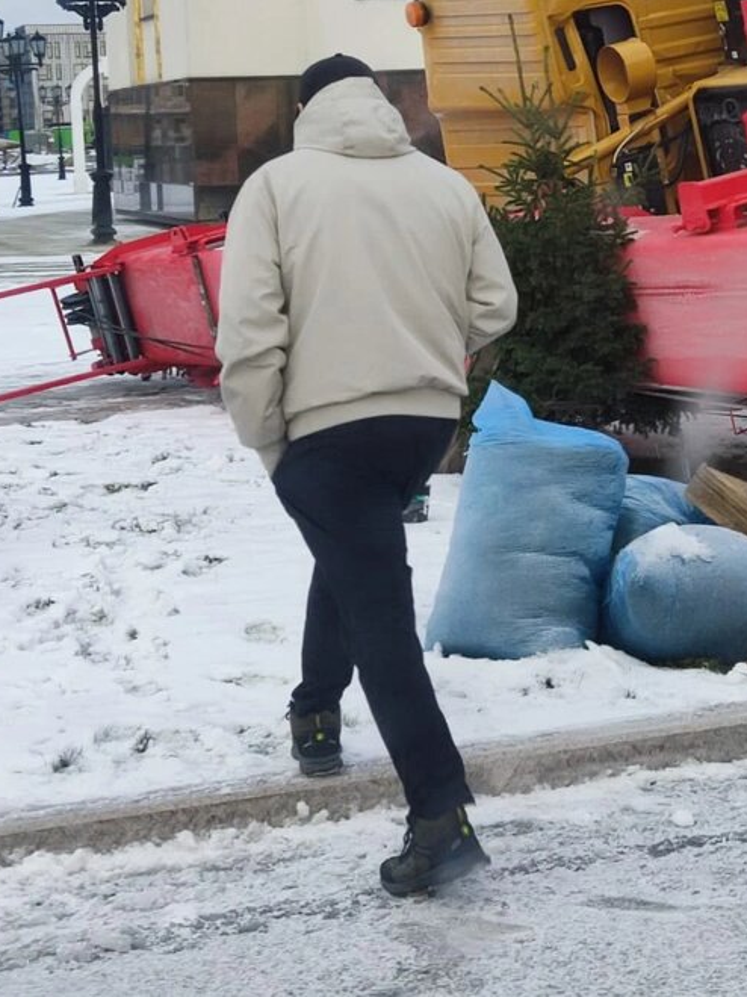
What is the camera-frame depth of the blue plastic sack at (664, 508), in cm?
596.9
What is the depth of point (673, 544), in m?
5.359
